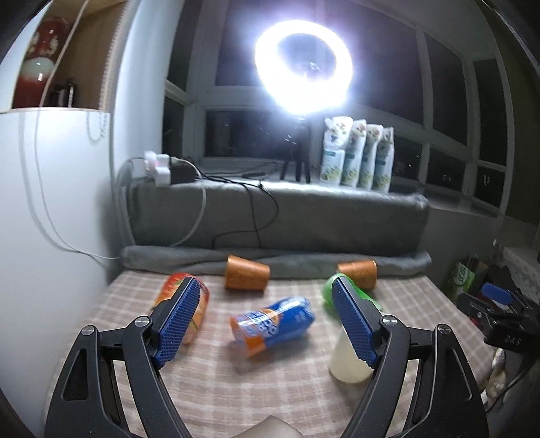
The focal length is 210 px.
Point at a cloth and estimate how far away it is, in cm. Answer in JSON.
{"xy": [154, 259], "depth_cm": 41.7}
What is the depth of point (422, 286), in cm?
40.4
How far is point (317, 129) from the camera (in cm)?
109.0
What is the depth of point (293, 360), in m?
0.256
